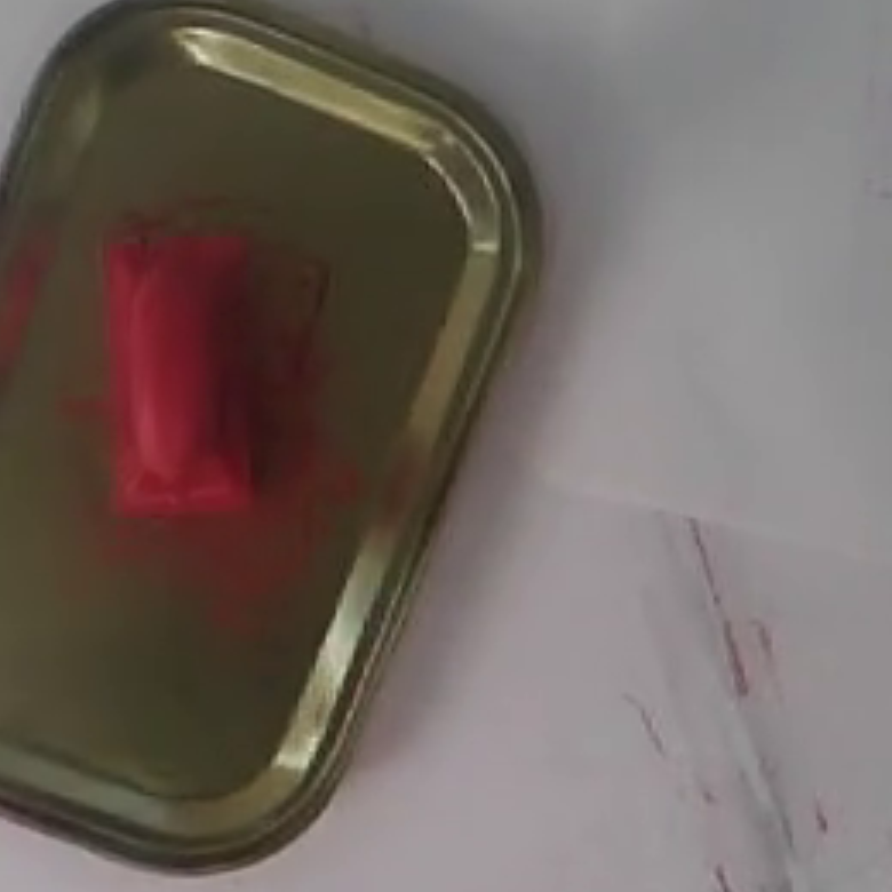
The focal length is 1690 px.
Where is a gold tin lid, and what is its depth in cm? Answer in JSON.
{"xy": [138, 684], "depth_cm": 28.1}
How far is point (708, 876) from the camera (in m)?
0.29
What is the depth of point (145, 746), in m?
0.28
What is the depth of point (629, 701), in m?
0.29
